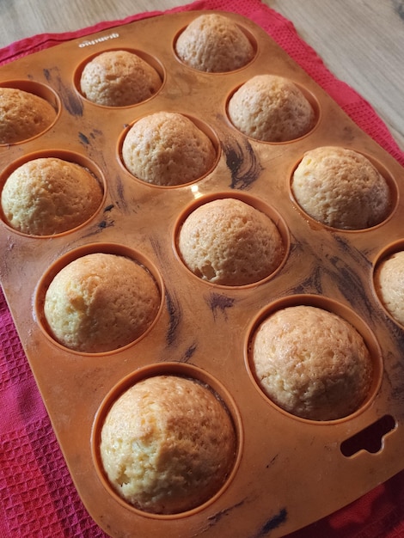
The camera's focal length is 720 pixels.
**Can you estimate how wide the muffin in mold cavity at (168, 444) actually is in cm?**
Approximately 6.0 cm.

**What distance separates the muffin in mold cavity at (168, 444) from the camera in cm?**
I'd say 30.3 cm.

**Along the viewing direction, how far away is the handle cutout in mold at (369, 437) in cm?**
Looks like 34.7 cm.

